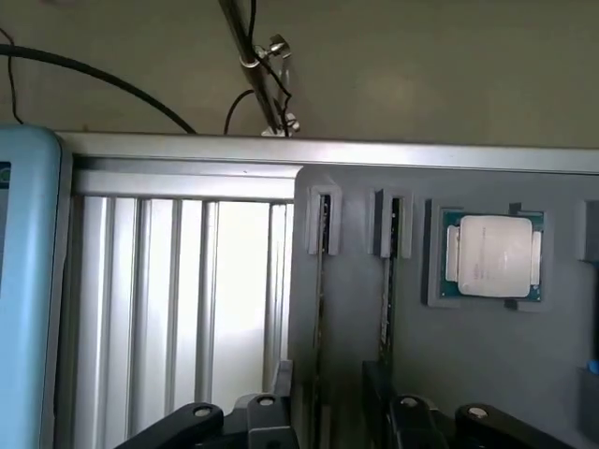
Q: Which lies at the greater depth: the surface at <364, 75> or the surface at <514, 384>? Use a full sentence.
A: Between the surface at <364, 75> and the surface at <514, 384>, the more distant from the lens is the surface at <364, 75>.
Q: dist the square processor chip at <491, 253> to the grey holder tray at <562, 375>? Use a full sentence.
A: Measured in 3D, the distance from the square processor chip at <491, 253> to the grey holder tray at <562, 375> is 8 cm.
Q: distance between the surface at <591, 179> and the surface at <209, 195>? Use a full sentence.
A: The distance from the surface at <591, 179> to the surface at <209, 195> is 22 cm.
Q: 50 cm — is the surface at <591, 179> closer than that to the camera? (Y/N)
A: Y
